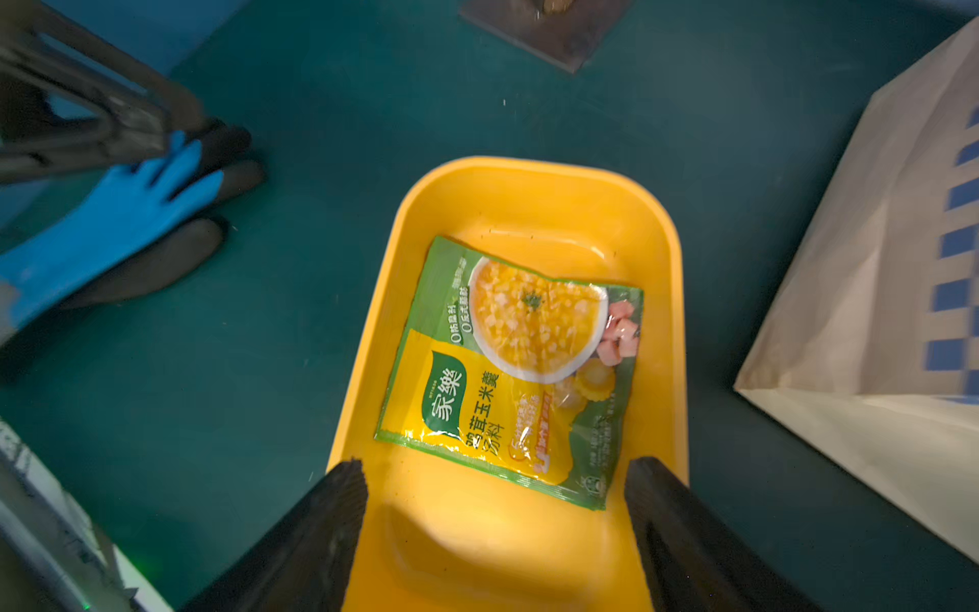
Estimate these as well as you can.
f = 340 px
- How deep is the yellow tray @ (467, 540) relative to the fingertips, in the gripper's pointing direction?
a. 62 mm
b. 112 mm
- a.
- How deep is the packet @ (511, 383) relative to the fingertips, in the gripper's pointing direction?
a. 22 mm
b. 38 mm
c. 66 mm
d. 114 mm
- d.
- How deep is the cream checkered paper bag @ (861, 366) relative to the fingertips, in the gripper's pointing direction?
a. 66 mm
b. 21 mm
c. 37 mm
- a.
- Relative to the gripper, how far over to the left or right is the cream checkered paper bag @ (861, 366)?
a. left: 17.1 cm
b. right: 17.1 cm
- b.
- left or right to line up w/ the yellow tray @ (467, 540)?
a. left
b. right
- a.
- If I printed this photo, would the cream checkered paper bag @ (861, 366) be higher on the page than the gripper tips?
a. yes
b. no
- a.
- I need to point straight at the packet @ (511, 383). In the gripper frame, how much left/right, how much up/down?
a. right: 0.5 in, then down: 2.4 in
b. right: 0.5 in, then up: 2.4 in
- a.
